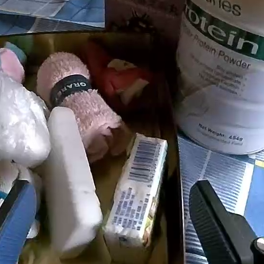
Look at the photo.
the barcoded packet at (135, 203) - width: 2.6 centimetres
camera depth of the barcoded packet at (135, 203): 16.0 centimetres
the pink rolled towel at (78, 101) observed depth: 23.7 centimetres
